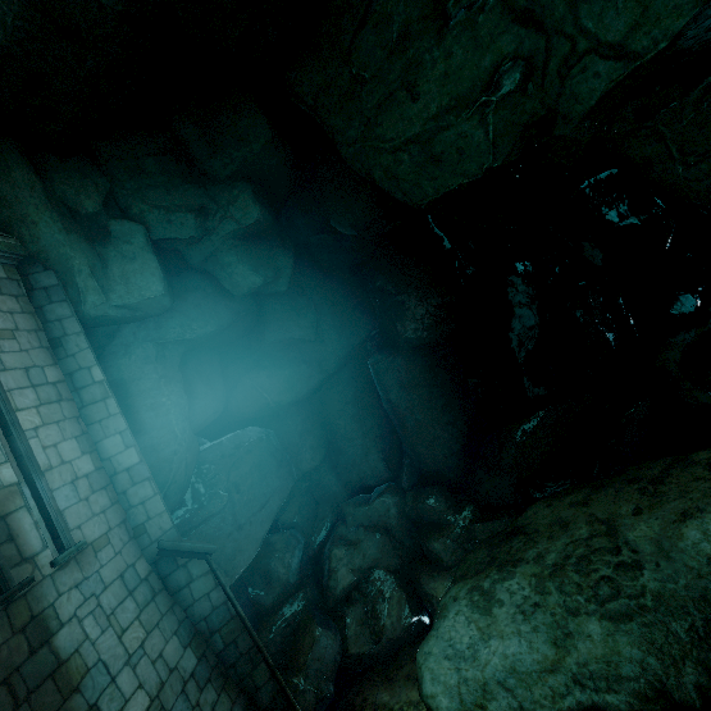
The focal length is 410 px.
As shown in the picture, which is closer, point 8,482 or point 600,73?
point 600,73

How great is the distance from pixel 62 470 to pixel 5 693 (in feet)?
8.92

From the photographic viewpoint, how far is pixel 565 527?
6.92m

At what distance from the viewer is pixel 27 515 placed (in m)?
5.55

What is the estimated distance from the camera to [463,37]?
5.82 metres

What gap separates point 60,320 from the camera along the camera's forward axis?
7302mm

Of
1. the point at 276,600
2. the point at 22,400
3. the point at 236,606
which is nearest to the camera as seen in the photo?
the point at 22,400

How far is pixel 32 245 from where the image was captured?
723cm

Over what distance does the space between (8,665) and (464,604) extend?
5.79 meters

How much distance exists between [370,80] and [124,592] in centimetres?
948

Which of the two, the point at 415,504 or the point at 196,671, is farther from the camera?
the point at 415,504

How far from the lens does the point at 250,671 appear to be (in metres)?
7.66

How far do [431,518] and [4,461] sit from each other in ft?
43.0

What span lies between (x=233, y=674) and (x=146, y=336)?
670 centimetres

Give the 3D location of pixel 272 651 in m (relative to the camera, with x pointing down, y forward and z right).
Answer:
(9.24, 13.23, -2.65)

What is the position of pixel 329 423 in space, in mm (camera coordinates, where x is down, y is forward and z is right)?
(2520, 15652, -1004)

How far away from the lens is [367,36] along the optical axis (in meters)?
6.73

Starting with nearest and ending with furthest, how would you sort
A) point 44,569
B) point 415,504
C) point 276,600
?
point 44,569, point 276,600, point 415,504

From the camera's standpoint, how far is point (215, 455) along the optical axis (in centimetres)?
1223

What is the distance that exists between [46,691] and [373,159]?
368 inches

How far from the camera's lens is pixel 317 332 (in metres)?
13.9

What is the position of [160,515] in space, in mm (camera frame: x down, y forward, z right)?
(2869, 7430, -3535)

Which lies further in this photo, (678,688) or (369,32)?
(369,32)
